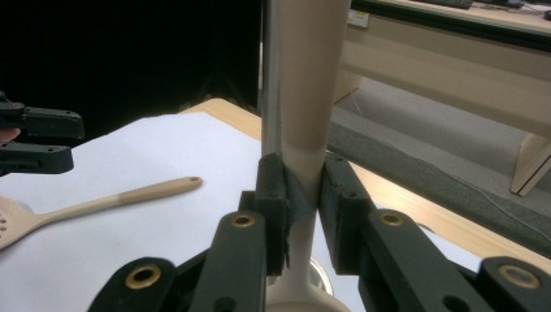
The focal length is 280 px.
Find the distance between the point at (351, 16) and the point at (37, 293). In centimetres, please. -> 162 cm.
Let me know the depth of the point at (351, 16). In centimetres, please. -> 148 cm.
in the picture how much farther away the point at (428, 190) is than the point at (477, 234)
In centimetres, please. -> 96 cm.
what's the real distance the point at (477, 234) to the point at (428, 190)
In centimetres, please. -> 106 cm.
